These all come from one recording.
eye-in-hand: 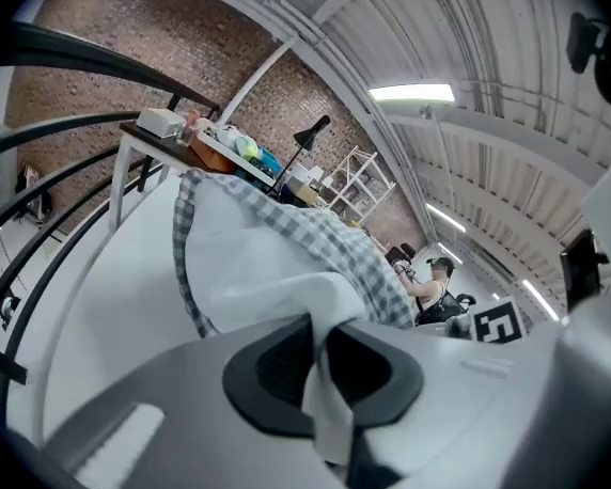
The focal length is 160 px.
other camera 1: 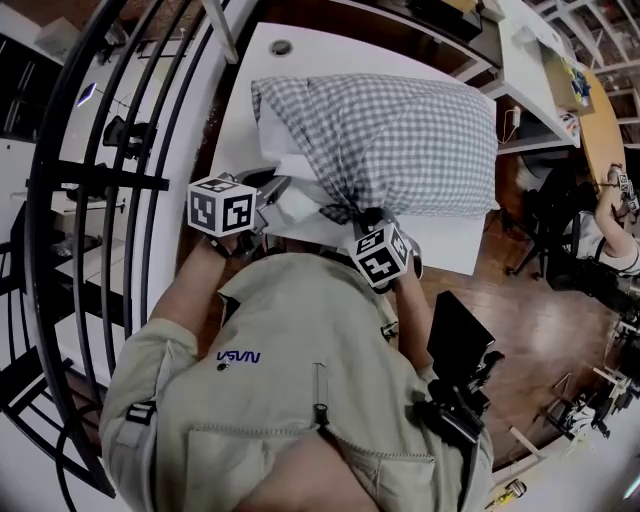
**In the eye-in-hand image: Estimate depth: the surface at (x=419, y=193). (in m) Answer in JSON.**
{"answer_m": 3.72}

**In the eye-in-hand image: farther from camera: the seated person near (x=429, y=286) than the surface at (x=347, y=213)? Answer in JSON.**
{"answer": false}

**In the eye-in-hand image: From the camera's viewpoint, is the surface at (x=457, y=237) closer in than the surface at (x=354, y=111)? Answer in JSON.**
{"answer": false}

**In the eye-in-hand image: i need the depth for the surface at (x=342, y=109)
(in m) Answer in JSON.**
{"answer_m": 2.33}

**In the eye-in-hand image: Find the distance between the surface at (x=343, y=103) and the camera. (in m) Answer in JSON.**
{"answer_m": 2.25}

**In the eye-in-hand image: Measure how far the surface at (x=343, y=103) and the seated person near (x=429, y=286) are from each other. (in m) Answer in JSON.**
{"answer_m": 3.13}

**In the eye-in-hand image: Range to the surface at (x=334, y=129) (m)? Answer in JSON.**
{"answer_m": 2.55}

